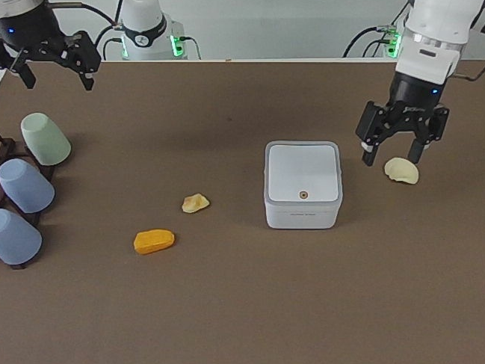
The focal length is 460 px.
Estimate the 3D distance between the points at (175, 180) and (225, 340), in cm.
36.3
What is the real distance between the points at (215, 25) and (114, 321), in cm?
137.3
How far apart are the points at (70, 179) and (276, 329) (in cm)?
55.9
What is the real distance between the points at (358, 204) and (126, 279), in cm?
49.3
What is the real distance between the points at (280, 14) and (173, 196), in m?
1.14
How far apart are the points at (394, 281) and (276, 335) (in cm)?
25.1
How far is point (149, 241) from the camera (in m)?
0.90
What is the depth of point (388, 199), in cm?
100.3
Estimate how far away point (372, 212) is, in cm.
98.6
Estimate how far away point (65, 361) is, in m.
0.80
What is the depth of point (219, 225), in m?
0.96
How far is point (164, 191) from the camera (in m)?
1.00
